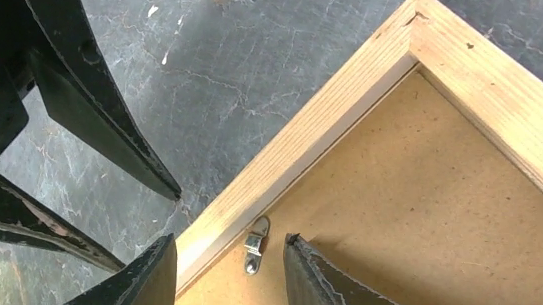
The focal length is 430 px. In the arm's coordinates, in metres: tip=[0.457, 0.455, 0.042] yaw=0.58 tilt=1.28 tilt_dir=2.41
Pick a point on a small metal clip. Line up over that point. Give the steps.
Small metal clip: at (259, 231)
Spot straight below the gripper: (264, 251)
Offset right in the image ~ -0.002 m
Offset up in the image ~ 0.007 m
Image right, in the arm's axes = (cos(yaw), sin(yaw)) = (cos(0.58), sin(0.58)) = (0.836, 0.548)
Image up, in the arm's axes = (-sin(yaw), cos(yaw)) = (-0.548, 0.836)
Move = offset right * image right + offset up * image up = -0.002 * (0.836, 0.548) + 0.007 * (-0.548, 0.836) = (-0.006, 0.005) m
Goal = tip + move = (0.457, 0.455) + (-0.006, 0.005) = (0.451, 0.460) m
Length of the move = sqrt((-0.006)**2 + 0.005**2) = 0.008 m
Lined up to begin with (within 0.02 m)? 0.008 < 0.02, so yes
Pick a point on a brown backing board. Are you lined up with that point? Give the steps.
Brown backing board: at (415, 206)
Spot straight below the gripper: (264, 251)
Offset right in the image ~ 0.058 m
Offset up in the image ~ 0.006 m
Image right, in the arm's axes = (cos(yaw), sin(yaw)) = (cos(0.58), sin(0.58)) = (0.836, 0.548)
Image up, in the arm's axes = (-sin(yaw), cos(yaw)) = (-0.548, 0.836)
Move = offset right * image right + offset up * image up = 0.058 * (0.836, 0.548) + 0.006 * (-0.548, 0.836) = (0.045, 0.037) m
Goal = tip + move = (0.457, 0.455) + (0.045, 0.037) = (0.502, 0.492) m
Length of the move = sqrt(0.045**2 + 0.037**2) = 0.058 m
Lined up (within 0.02 m)? 0.058 >= 0.02, so no
